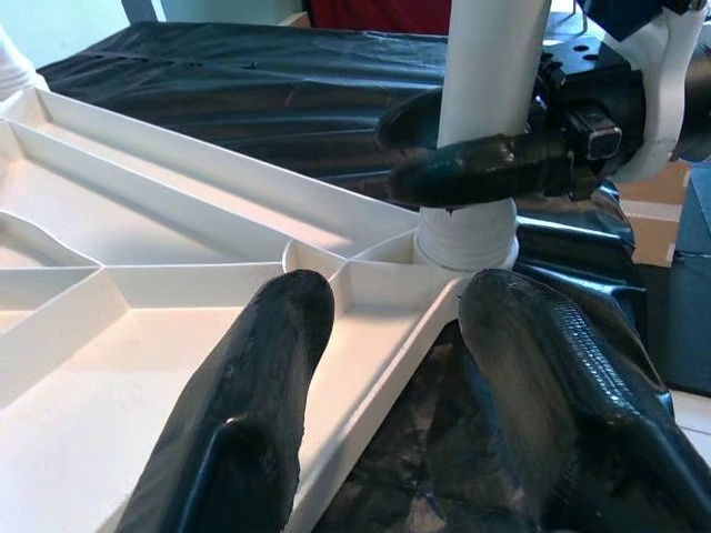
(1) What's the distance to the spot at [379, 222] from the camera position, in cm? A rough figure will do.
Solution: 24 cm.
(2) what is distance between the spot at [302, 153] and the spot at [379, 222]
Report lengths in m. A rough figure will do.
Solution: 0.12 m.
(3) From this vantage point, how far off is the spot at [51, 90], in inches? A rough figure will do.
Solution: 17 in.
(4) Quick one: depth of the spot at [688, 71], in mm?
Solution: 161 mm.
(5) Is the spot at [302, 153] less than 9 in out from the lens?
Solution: No.
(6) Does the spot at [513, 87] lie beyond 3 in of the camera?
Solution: Yes.
